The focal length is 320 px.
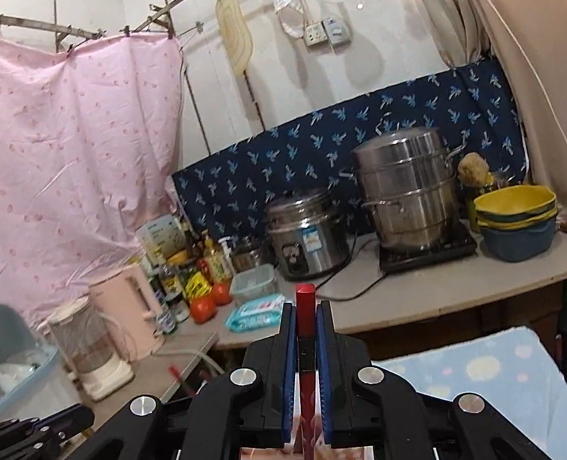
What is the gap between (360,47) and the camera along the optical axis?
1135 mm

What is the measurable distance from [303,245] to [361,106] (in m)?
0.552

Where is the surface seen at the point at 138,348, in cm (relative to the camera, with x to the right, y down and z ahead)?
(-39.8, 31.9, 77.9)

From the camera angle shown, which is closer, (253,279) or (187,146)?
(253,279)

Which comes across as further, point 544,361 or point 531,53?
point 531,53

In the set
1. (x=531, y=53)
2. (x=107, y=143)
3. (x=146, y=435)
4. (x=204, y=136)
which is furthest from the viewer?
(x=204, y=136)

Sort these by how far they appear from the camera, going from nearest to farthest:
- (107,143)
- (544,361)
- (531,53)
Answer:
(544,361) < (531,53) < (107,143)

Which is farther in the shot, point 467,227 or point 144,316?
point 467,227

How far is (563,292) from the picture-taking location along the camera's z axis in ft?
2.080

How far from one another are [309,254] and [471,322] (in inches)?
20.55

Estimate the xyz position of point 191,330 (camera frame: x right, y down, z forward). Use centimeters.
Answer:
(-28.8, 30.9, 94.1)

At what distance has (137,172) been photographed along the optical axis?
1.186m

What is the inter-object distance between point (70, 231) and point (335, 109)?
99.6cm

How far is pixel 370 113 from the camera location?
1090 millimetres

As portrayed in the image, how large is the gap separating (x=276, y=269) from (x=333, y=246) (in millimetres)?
293

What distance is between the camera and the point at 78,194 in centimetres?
91.6

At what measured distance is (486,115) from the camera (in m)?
0.905

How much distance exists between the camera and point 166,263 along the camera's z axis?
1.156 metres

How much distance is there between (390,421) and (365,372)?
0.019 m

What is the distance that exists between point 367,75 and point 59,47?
1282mm

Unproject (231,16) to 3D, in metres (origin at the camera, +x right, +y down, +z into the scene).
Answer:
(-0.207, -0.795, 1.010)

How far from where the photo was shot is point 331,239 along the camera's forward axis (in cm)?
102.0

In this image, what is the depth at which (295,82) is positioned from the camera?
1.248m
